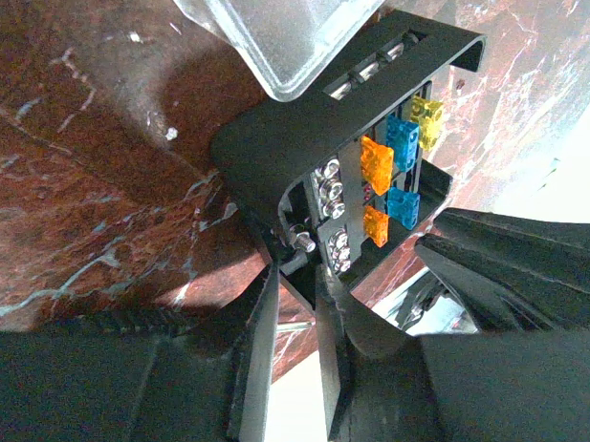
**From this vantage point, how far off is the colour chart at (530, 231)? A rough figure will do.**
I can't see the colour chart here.

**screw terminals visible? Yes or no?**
yes

